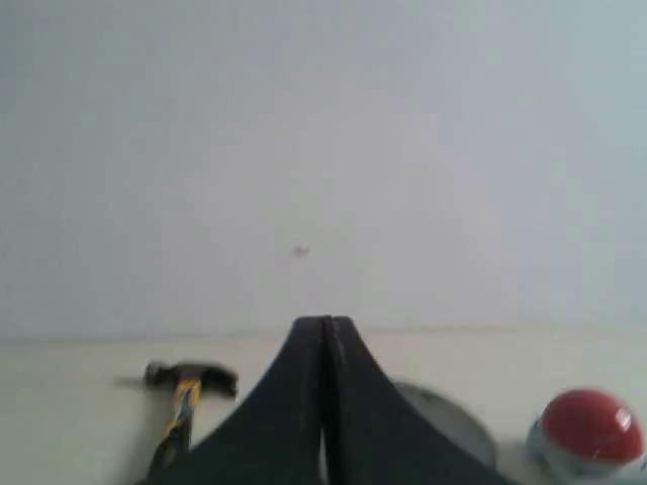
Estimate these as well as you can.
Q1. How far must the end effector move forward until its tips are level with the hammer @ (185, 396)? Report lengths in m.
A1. 0.312

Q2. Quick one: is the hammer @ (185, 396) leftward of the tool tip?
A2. Yes

